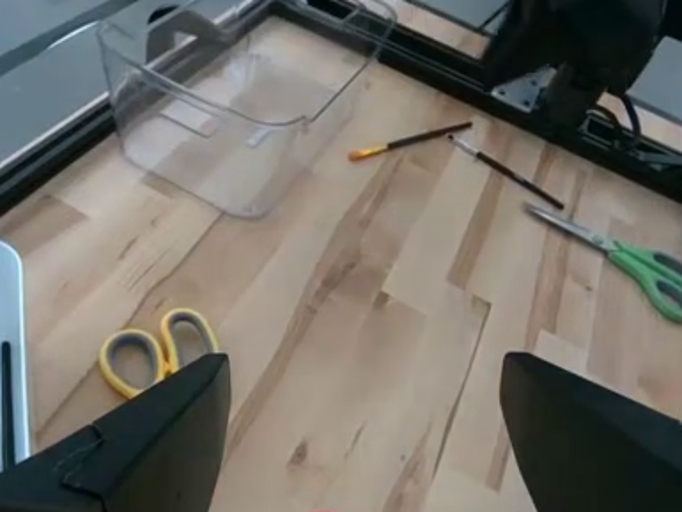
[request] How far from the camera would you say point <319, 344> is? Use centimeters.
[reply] 41.5 centimeters
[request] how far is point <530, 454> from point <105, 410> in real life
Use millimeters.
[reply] 310 millimeters
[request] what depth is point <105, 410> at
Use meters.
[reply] 0.343 meters
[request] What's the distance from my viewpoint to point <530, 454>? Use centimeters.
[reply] 9.6 centimeters
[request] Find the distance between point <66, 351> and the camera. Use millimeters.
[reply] 360 millimeters
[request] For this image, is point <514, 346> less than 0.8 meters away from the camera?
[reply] yes
